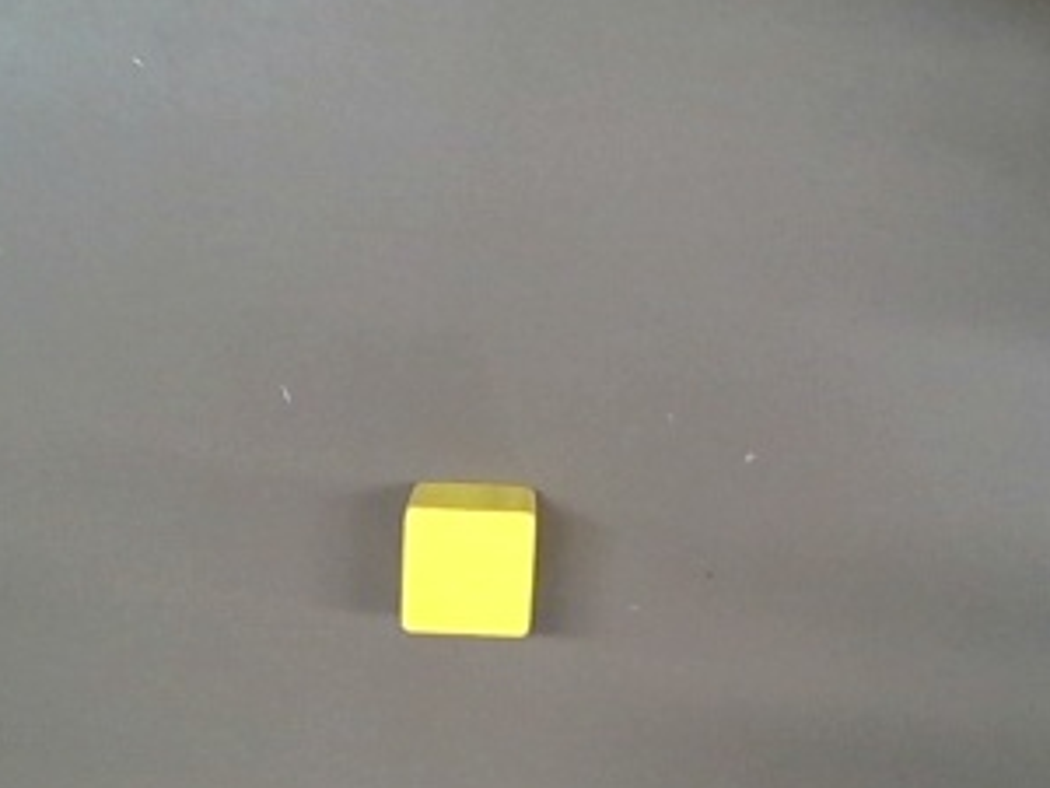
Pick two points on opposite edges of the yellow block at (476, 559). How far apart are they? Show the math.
Physical span ≈ 5.2 cm
Endpoints: (399, 557), (535, 562)
Apparent span = √((535 - 399)² + (562 - 557)²) = 136 px
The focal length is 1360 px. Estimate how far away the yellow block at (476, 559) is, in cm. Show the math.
Distance from the camera = focal length × physical span / apparent span = 1360 × 5.2 / 136 = 52.0 cm
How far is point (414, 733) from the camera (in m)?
0.576
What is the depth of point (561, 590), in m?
0.565
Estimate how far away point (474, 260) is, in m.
0.543
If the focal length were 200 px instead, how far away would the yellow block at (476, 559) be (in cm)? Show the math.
Distance from the camera = focal length × physical span / apparent span = 200 × 5.2 / 136 = 7.6 cm
